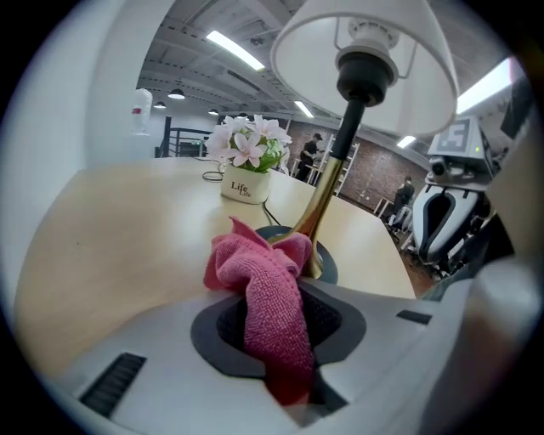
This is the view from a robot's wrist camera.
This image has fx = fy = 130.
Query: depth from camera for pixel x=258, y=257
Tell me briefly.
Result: That's 8.6 cm.
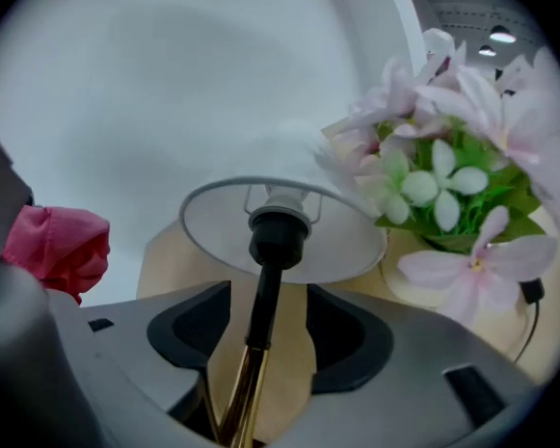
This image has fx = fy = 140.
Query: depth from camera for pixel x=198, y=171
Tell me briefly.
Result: That's 39.5 cm.
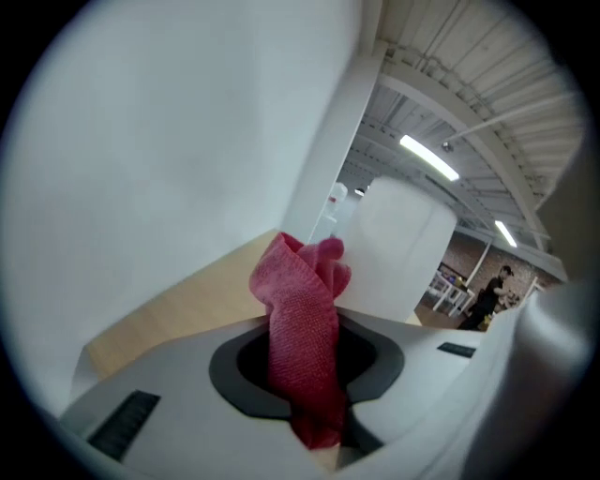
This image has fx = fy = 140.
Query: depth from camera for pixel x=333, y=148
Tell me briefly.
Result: That's 106.6 cm.
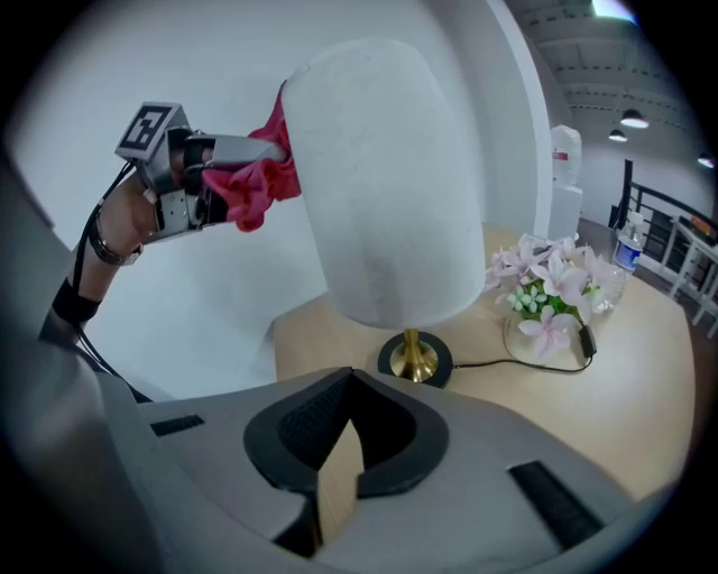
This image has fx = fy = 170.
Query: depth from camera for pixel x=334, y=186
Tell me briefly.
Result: That's 8.4 cm.
